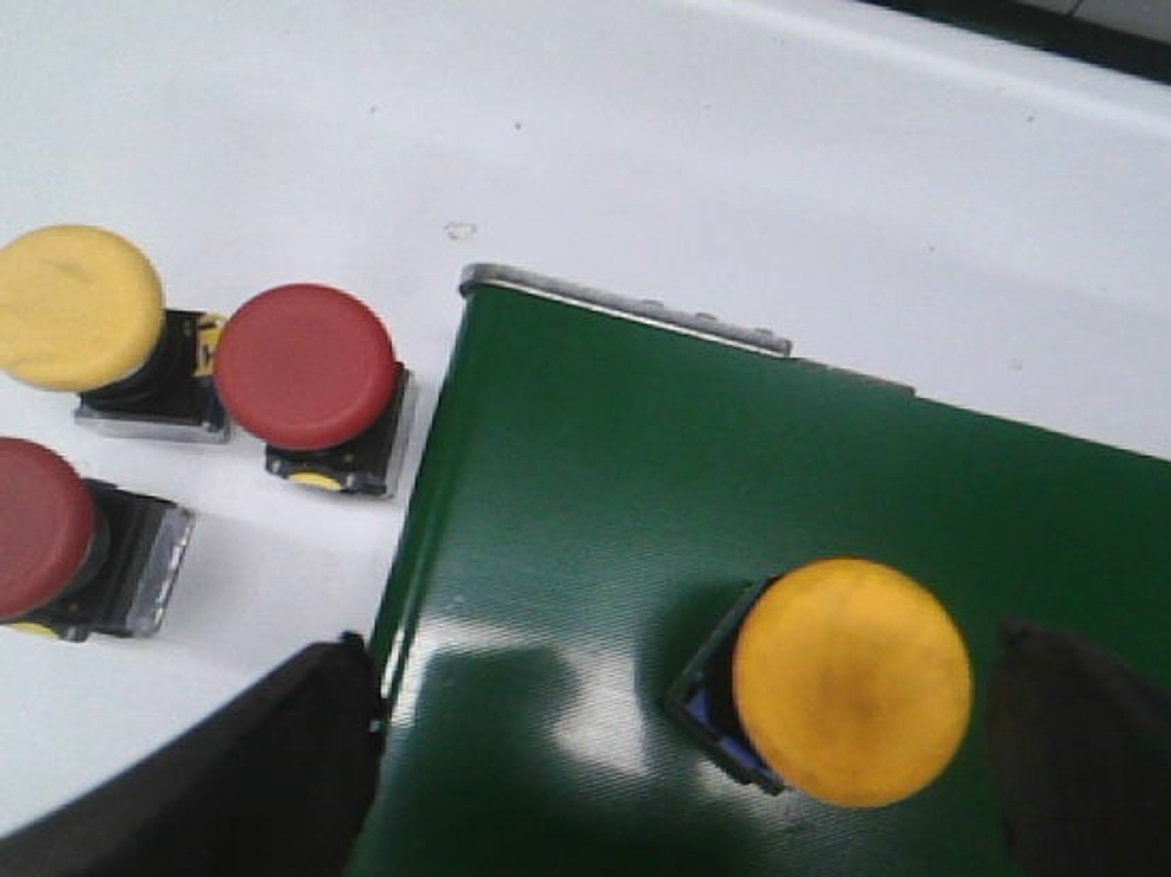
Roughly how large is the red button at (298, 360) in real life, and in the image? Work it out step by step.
Actual size ≈ 3.8 cm
Endpoints: (243, 305), (365, 427)
Apparent size = √((365 - 243)² + (427 - 305)²) = 173 px
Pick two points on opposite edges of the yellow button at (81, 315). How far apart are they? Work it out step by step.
Actual size ≈ 3.6 cm
Endpoints: (81, 226), (81, 390)
Apparent size = 390 - 226 = 164 px
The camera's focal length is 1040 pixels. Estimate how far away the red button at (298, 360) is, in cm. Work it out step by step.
Distance = focal length · actual size / apparent size = 1040 · 3.8 / 173 = 22.8 cm
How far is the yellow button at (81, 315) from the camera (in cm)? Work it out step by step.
Distance = focal length · actual size / apparent size = 1040 · 3.6 / 164 = 22.8 cm
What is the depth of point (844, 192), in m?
0.342
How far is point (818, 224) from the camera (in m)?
0.338
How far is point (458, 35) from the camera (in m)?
0.335
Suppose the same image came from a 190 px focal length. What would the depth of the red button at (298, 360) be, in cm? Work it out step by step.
Distance = focal length · actual size / apparent size = 190 · 3.8 / 173 = 4.2 cm
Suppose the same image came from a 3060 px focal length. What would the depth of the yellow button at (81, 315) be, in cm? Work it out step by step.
Distance = focal length · actual size / apparent size = 3060 · 3.6 / 164 = 67.2 cm
